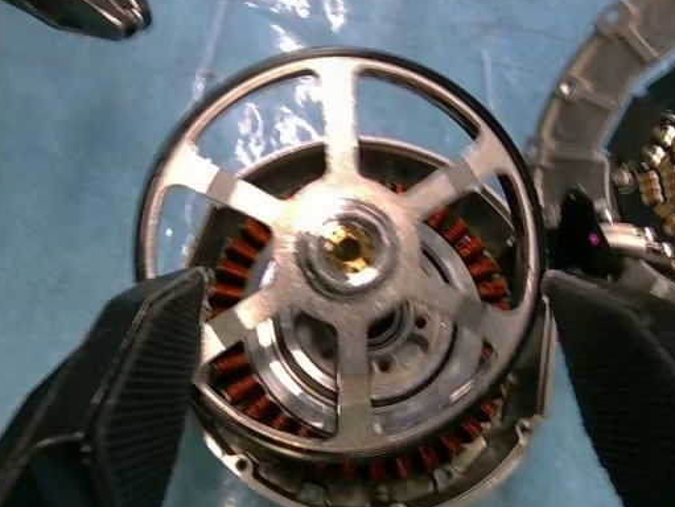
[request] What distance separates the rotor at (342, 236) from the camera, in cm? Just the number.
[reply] 10.3
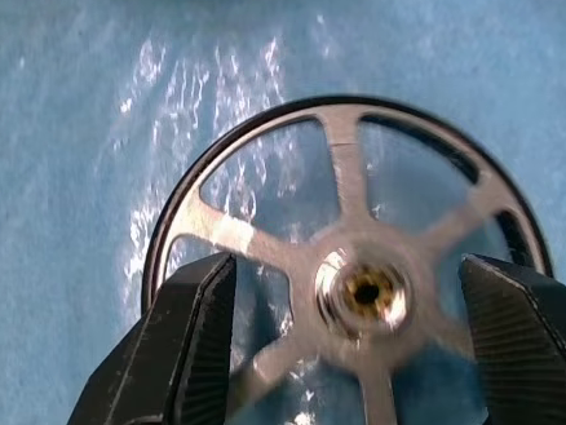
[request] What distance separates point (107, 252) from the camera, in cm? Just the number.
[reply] 13.8
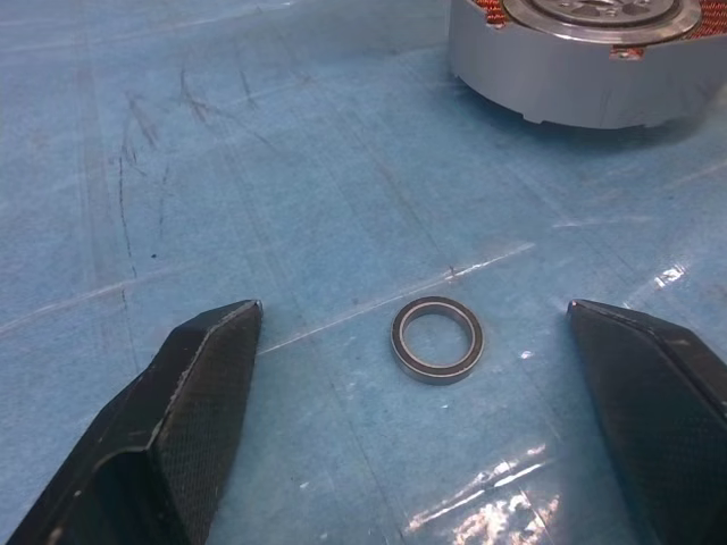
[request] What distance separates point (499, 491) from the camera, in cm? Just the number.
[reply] 8.6
